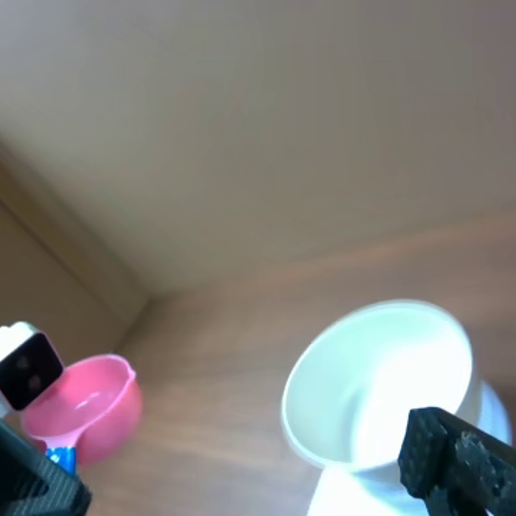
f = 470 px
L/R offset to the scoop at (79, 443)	Left 6 cm.
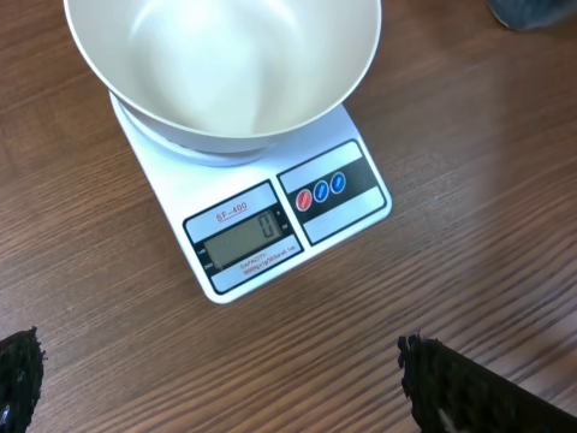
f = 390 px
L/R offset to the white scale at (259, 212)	Right 2 cm.
